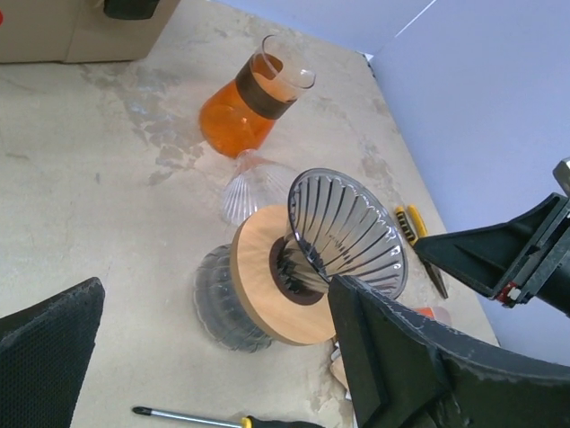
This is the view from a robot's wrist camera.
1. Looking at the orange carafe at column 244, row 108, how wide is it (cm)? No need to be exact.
Probably around 6 cm.
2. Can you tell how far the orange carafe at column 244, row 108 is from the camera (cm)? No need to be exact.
43 cm.
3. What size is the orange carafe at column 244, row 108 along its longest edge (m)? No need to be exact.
About 0.15 m, I think.
